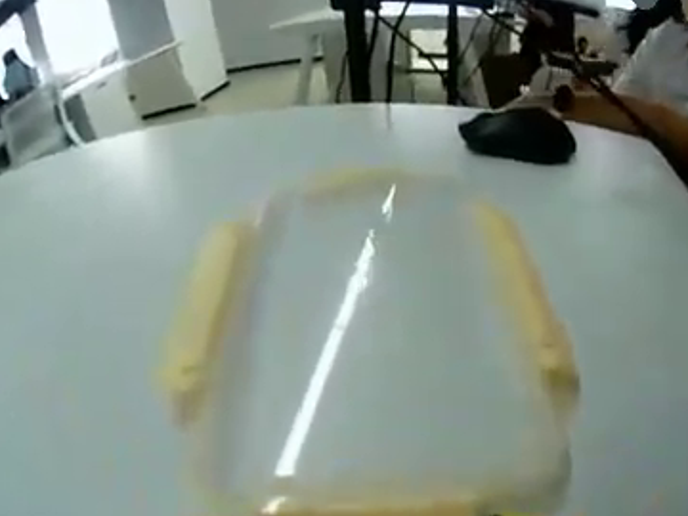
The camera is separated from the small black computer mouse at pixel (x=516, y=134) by 279mm.
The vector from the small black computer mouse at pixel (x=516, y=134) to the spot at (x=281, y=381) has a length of 246mm.
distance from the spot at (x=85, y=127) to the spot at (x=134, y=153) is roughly 2334mm
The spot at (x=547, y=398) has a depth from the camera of 134mm.
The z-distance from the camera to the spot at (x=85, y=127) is 2125mm.
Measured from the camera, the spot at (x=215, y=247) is 241mm away.
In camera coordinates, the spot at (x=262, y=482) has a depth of 125mm.
